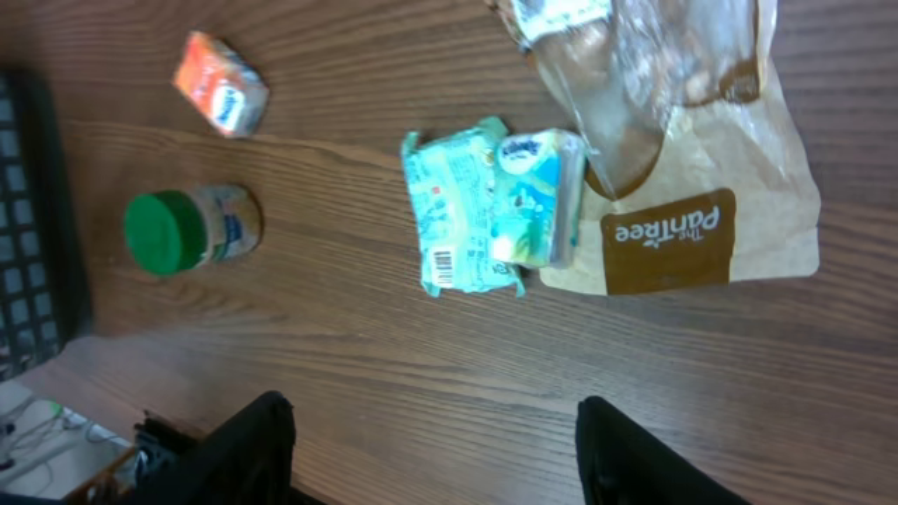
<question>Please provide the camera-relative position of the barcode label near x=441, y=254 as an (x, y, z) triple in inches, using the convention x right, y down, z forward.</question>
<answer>(-0.1, 0.1, 12.7)</answer>
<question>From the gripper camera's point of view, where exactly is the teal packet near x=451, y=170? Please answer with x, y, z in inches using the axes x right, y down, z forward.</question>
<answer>(0.2, -2.0, 11.5)</answer>
